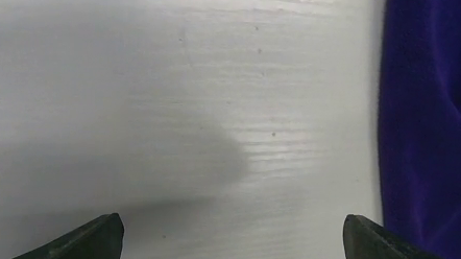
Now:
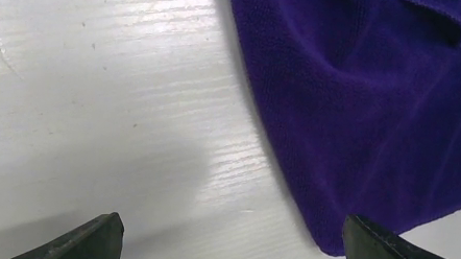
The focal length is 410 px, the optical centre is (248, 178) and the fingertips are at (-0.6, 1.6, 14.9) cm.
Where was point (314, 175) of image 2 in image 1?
[412, 211]
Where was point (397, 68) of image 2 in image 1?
out of view
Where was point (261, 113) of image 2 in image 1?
[379, 142]
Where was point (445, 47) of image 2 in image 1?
out of view
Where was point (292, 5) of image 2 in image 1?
[441, 48]
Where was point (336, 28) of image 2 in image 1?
out of view
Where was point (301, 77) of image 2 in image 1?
[433, 117]
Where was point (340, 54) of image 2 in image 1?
out of view
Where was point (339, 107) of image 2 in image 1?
[455, 150]
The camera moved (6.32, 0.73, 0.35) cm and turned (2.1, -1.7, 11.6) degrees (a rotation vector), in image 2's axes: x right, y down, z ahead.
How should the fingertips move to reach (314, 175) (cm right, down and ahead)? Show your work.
In image 1: (412, 211)
Lens distortion: small
With the camera's turn undone = (412, 211) rotated by (-2.1, 1.7, -11.6) degrees = (431, 191)
Parallax in x = 431 − 314 = 117 px
Pixels from centre = 431 − 248 = 183 px
Depth = (focal length × move right − pixels from centre × move ahead) ÷ parallax = (410 × 6.32 − 183 × 0.35) ÷ 117 = (2591.2 − 64.05) ÷ 117 = 2527.15 ÷ 117 = 21.6 cm
Right of the camera = (x − centre x) × depth ÷ focal length = (314 − 248) × 21.6 ÷ 410 = 3.5 cm
Down from the camera = (y − centre y) × depth ÷ focal length = (175 − 178) × 21.6 ÷ 410 = -0.2 cm
From the fingertips = (right, down, depth) − fingertips = (3.5, -0.2, 21.6) − (-0.6, 1.6, 14.9) = (4.1, -1.8, 6.7) cm
Between the fingers? no
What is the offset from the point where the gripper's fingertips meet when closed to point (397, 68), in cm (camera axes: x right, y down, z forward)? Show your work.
In image 1: out of view, so can't triangulate
Depth by eye ≈ 22.4 cm
Right of the camera ≈ 8.3 cm
Down from the camera ≈ -6.0 cm
From the fingertips = (right, down, depth) − fingertips = (8.3, -6.0, 22.4) − (-0.6, 1.6, 14.9) = (8.9, -7.6, 7.5) cm
Between the fingers? no
